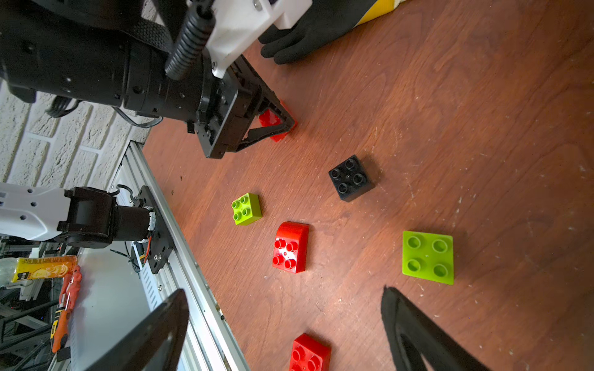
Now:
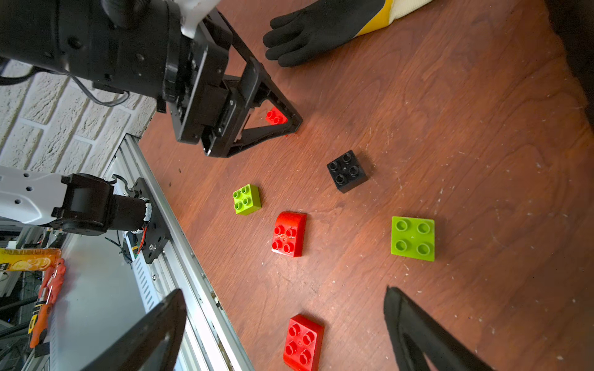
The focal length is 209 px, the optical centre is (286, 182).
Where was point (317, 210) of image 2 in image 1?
[320, 220]
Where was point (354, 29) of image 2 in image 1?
[355, 18]
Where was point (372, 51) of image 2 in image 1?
[376, 41]
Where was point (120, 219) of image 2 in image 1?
[125, 230]
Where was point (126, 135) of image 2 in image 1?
[131, 142]
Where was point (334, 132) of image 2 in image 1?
[336, 134]
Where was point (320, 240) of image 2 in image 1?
[324, 253]
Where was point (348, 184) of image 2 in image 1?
[353, 193]
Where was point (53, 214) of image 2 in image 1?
[58, 228]
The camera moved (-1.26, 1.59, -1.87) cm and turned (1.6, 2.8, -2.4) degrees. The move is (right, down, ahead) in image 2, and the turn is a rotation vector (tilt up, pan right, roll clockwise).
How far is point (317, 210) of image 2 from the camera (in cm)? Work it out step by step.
Same point in image 1: (320, 220)
Lens distortion: small
With the camera's turn undone = (320, 220) rotated by (-1.6, -2.8, 2.4) degrees = (308, 227)
Disparity in y = 227 - 210 = 17 px
Pixels from centre = 227 - 182 = 45 px
Depth = (focal length * move down - pixels from centre * move ahead) / disparity = (209 * 1.59 - 45 * (-1.87)) / 17 = (332.31 - (-84.15)) / 17 = 416.46 / 17 = 24.5 cm
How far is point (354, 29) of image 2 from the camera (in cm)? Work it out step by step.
Same point in image 1: (355, 18)
Lens distortion: small, but non-square pixels can throw off triangulation
Depth by eye ≈ 25.8 cm
